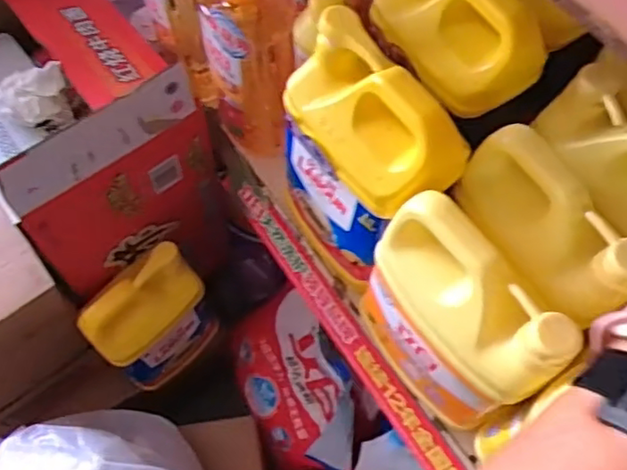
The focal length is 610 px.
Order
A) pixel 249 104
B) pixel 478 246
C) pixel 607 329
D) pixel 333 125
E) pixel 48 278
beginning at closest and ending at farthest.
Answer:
pixel 607 329, pixel 478 246, pixel 333 125, pixel 249 104, pixel 48 278

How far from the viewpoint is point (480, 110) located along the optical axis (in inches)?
19.41

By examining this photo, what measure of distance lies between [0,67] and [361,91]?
1.425ft

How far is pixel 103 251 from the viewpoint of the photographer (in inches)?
28.01

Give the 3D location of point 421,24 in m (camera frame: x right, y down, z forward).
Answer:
(0.088, -0.172, 0.503)

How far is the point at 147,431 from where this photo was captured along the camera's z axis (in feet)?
2.410

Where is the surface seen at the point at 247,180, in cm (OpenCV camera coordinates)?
(-7.3, -6.1, 67.6)

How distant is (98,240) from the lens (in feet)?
2.276

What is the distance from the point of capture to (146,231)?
2.388 feet

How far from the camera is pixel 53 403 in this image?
863 millimetres

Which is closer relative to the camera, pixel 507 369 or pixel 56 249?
pixel 507 369

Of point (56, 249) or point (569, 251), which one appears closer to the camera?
point (569, 251)

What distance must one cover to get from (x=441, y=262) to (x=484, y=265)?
33mm

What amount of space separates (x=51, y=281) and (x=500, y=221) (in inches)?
18.66

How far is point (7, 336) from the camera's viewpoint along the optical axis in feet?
2.333

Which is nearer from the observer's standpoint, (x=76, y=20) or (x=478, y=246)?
(x=478, y=246)

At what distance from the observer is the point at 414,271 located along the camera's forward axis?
44.2 cm

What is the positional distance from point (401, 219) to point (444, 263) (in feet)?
0.137

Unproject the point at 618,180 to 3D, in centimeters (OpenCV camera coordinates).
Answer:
(22.3, -4.0, 47.0)

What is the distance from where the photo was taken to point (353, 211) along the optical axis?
0.501m

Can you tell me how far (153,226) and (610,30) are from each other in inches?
23.32

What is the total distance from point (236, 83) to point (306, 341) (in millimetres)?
422

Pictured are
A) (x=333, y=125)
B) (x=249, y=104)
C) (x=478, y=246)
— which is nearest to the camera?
(x=478, y=246)
